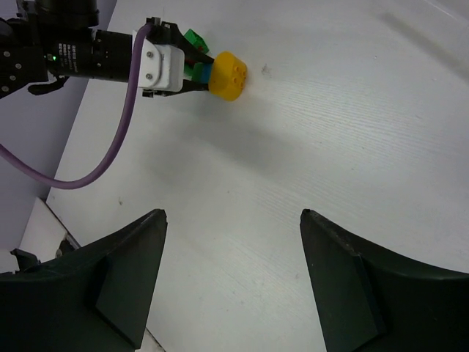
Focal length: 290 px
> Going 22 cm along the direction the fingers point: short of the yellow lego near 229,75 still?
yes
